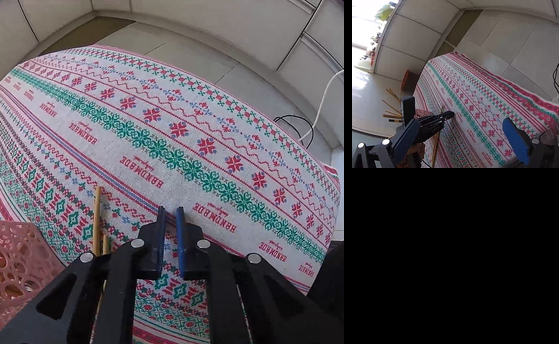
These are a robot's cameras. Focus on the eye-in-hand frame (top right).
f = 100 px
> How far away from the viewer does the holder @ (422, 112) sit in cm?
Looking through the camera, the holder @ (422, 112) is about 39.1 cm away.
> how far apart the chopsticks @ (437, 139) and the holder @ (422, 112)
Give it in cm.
The 3D distance between the chopsticks @ (437, 139) and the holder @ (422, 112) comes to 12.3 cm.
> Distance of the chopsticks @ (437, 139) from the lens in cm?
From the viewpoint of this photo, the chopsticks @ (437, 139) is 33.7 cm away.
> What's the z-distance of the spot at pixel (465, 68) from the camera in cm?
The camera is separated from the spot at pixel (465, 68) by 33.2 cm.
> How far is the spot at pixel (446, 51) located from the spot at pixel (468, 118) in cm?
The Euclidean distance from the spot at pixel (446, 51) to the spot at pixel (468, 118) measures 96.8 cm.
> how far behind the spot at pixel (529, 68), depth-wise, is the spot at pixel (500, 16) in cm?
The extra depth of the spot at pixel (500, 16) over the spot at pixel (529, 68) is 22.2 cm.
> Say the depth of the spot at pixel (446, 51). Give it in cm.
The spot at pixel (446, 51) sits 111.0 cm from the camera.
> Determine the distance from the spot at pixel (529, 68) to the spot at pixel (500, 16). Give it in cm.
The estimated distance from the spot at pixel (500, 16) to the spot at pixel (529, 68) is 49.8 cm.
